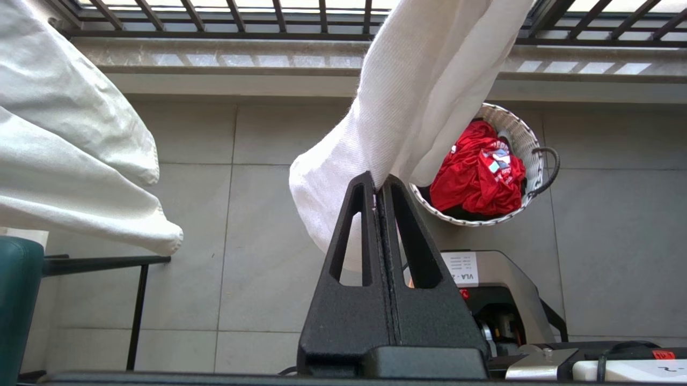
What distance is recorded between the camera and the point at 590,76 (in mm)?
1090

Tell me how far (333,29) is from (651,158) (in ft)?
4.18

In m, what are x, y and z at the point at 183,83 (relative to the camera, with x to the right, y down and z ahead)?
(-0.548, -0.389, 1.181)

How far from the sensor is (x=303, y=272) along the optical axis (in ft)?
3.86

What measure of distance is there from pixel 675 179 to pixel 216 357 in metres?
1.76

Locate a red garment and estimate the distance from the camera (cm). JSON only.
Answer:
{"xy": [477, 171], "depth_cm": 94.0}

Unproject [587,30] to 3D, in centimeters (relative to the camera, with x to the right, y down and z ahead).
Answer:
(73.9, -50.6, 104.3)

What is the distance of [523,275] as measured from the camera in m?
0.99

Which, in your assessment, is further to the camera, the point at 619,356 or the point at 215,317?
the point at 215,317

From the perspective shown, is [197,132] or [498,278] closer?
[498,278]

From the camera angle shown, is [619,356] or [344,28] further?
[344,28]

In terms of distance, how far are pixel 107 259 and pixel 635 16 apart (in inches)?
63.66

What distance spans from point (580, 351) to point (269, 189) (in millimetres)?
1032

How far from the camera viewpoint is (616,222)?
4.076 feet

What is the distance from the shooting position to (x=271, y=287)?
1.16 m

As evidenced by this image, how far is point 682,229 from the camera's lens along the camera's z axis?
4.085 ft

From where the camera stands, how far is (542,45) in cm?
106.7

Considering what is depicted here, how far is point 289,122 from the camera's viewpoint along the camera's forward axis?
129.5 centimetres
